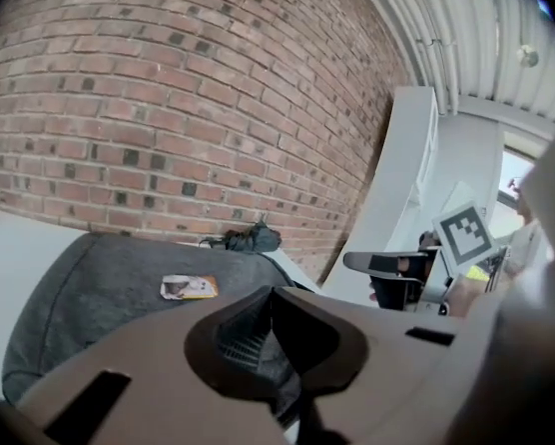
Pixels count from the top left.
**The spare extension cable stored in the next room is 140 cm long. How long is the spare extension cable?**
The spare extension cable is 140 cm long.

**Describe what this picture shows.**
A wide-angle view past a gripper shows a dark grey padded surface with a small colourful packet or card on it, in front of a brick wall, with white equipment and a black-and-white square marker on the right.

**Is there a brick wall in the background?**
Yes, there is a brick wall in the background.

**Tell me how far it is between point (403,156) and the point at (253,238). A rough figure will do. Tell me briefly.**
It comes to 991 mm.

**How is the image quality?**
Brightly lit but slightly soft, with wide-angle distortion.

